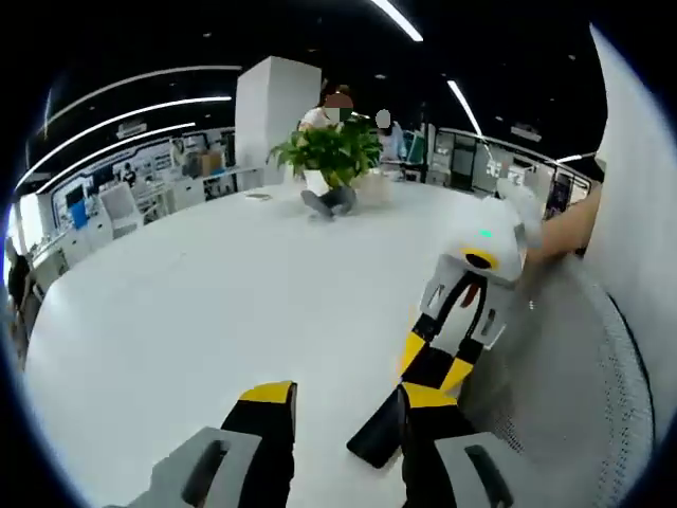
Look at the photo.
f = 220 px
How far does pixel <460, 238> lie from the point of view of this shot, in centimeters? 15.2 cm
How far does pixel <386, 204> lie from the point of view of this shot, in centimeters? 82.6 cm
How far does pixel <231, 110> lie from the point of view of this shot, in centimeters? 339.3 cm
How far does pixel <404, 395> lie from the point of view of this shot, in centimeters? 9.0 cm
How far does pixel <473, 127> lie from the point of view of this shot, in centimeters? 360.8 cm
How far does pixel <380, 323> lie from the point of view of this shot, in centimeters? 29.3 cm
